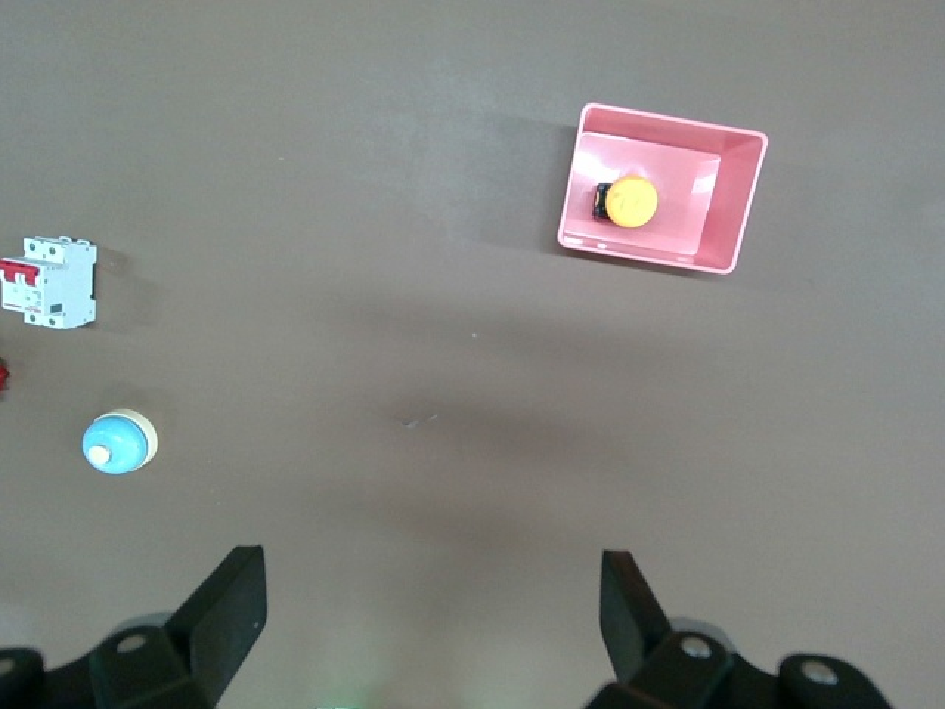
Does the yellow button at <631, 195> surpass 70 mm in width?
No.
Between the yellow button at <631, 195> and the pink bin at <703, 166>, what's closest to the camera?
Of the yellow button at <631, 195> and the pink bin at <703, 166>, the shallower in depth is the yellow button.
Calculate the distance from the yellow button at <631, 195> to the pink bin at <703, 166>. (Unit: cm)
Measured in 3D, the distance from the yellow button at <631, 195> to the pink bin at <703, 166> is 11.9 cm.
